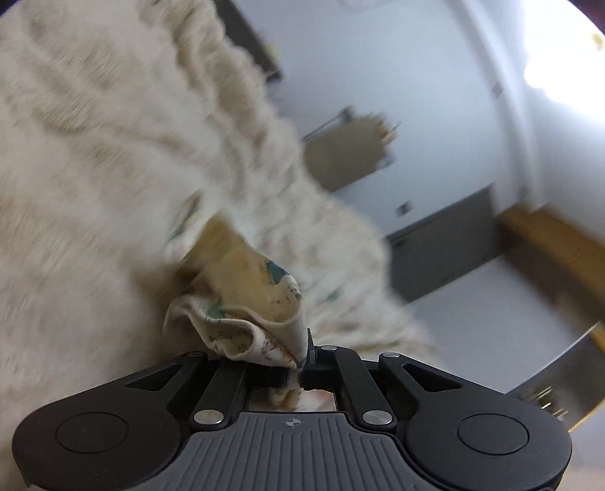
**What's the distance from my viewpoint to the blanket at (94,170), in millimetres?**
It's 159 millimetres away.

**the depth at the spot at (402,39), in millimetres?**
It's 1616 millimetres away.

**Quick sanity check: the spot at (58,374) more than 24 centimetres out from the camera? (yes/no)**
no

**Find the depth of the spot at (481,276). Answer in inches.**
Maybe 98.4 inches.

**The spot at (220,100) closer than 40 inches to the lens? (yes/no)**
yes

